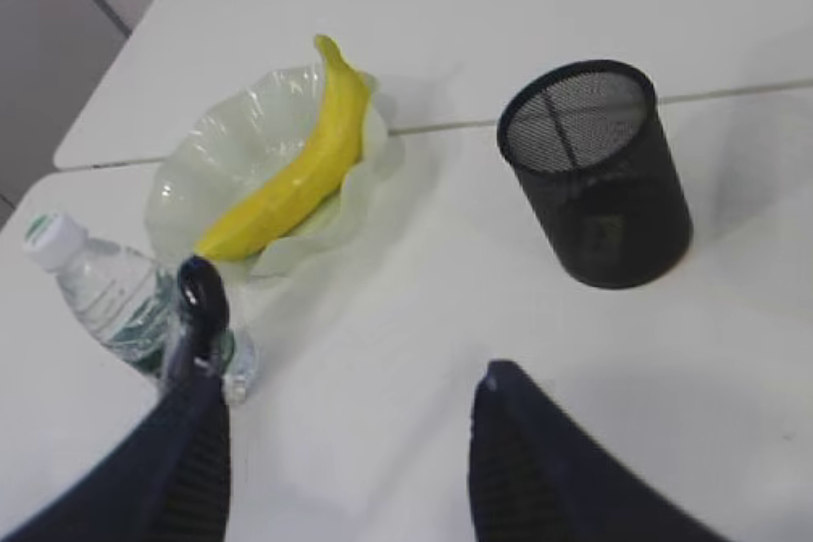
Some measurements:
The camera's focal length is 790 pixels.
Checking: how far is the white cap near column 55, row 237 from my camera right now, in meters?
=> approx. 0.451 m
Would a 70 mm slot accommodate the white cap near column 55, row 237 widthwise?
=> yes
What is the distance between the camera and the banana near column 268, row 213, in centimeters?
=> approx. 60.7 cm
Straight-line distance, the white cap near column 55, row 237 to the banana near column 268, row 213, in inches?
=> approx. 7.4 in
